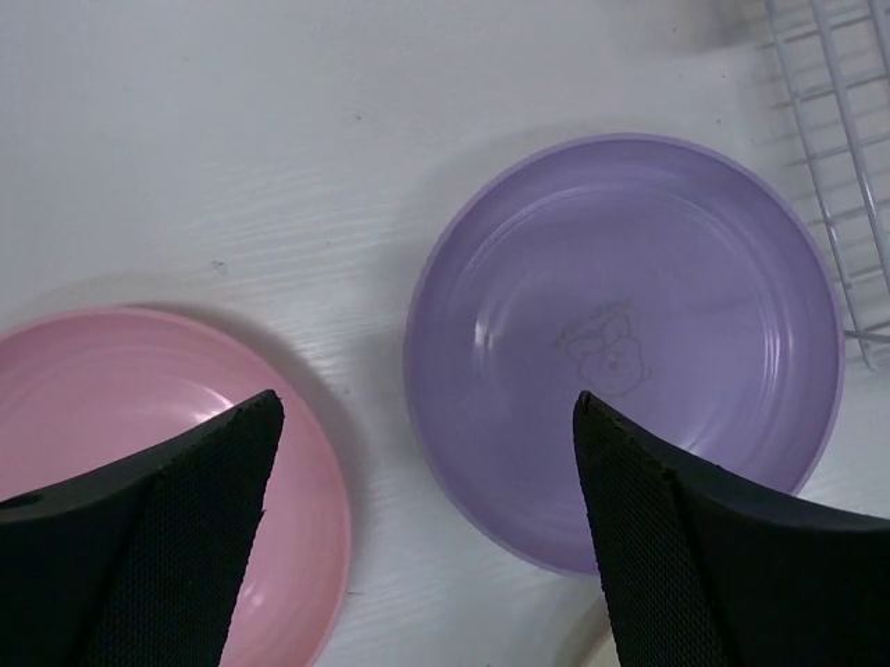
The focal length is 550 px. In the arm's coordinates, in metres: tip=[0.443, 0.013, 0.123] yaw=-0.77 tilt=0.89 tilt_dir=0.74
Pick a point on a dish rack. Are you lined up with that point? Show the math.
Dish rack: pixel (832, 42)
Going straight down, the gripper lands at: (417, 377)
Error right in the image ≈ 0.203 m
Error up in the image ≈ 0.163 m
Image right, in the arm's axes = (cos(yaw), sin(yaw)) = (cos(-0.77), sin(-0.77)) = (0.718, -0.696)
Image up, in the arm's axes = (-sin(yaw), cos(yaw)) = (0.696, 0.718)
Move = error right × image right + error up × image up = 0.203 × (0.718, -0.696) + 0.163 × (0.696, 0.718) = (0.259, -0.024) m
New position = tip + move = (0.443, 0.013) + (0.259, -0.024) = (0.702, -0.011) m
Length of the move = √(0.259² + (-0.024)²) = 0.260 m
Lined up (within 0.02 m)? 0.260 ≥ 0.02, so no
